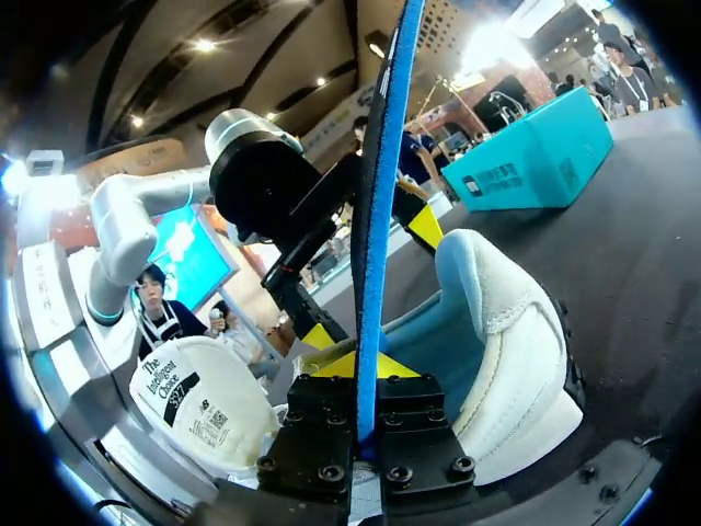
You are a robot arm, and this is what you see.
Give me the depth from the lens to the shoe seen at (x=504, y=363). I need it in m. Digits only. 0.067
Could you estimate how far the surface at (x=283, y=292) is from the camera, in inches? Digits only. 6.9
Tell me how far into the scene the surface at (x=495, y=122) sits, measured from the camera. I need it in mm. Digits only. 4523
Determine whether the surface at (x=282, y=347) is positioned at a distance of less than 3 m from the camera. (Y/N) Y
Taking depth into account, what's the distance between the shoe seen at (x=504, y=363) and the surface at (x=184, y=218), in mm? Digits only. 1678
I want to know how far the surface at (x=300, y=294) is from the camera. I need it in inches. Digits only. 6.7
